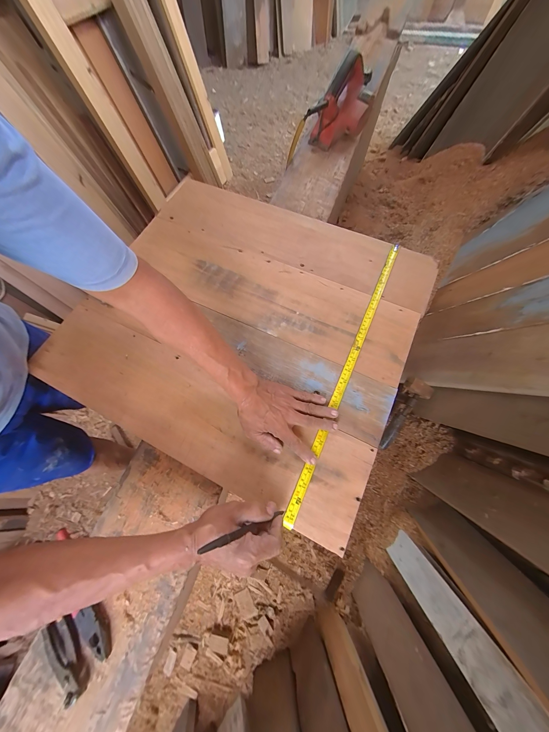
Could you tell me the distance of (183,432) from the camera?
447 millimetres

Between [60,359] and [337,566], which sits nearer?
[60,359]

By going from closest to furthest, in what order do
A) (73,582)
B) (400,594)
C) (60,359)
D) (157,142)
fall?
(73,582), (60,359), (400,594), (157,142)

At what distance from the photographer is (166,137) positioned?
49.16 inches

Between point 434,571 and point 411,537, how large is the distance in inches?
3.73

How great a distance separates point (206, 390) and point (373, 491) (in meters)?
0.64

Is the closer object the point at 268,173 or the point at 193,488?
the point at 193,488

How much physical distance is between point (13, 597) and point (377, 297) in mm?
692

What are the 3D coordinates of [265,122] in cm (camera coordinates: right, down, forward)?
(-6.9, -188.0, 185.5)

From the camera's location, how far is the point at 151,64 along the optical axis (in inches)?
40.65

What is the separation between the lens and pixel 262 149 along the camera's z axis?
5.738 ft

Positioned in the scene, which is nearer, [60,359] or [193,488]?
[193,488]

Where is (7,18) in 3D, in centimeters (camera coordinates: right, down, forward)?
(-99.9, -129.7, 89.9)

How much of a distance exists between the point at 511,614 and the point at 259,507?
1.515ft

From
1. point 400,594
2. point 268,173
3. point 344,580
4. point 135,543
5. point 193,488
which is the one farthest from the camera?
point 268,173

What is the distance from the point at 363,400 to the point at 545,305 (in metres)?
0.41

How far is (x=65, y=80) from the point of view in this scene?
39.76 inches

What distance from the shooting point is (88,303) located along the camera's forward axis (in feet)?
1.79

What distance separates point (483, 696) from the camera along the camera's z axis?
359mm

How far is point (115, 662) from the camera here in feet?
1.16

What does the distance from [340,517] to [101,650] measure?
397mm

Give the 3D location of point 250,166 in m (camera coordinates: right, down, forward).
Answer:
(-0.173, -1.435, 1.732)

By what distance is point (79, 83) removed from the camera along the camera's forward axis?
0.89m
